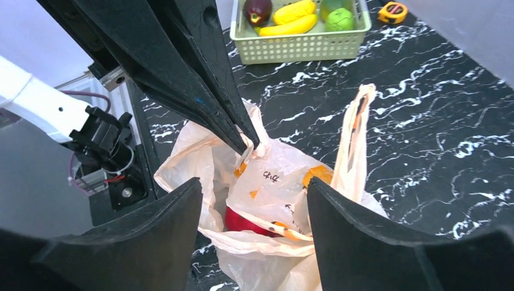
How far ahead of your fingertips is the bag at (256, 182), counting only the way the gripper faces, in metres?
About 0.100 m along the axis.
